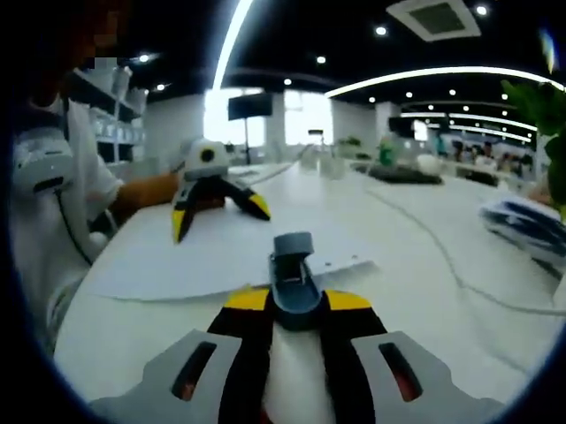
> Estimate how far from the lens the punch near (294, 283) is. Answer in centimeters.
11.3 cm.
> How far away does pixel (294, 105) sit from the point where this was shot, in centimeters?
460.0 cm.
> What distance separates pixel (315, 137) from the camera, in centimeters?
78.9 cm.
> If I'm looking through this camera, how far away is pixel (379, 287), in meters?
0.125 m.
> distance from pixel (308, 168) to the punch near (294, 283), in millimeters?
759 mm.
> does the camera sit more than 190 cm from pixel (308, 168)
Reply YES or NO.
NO.
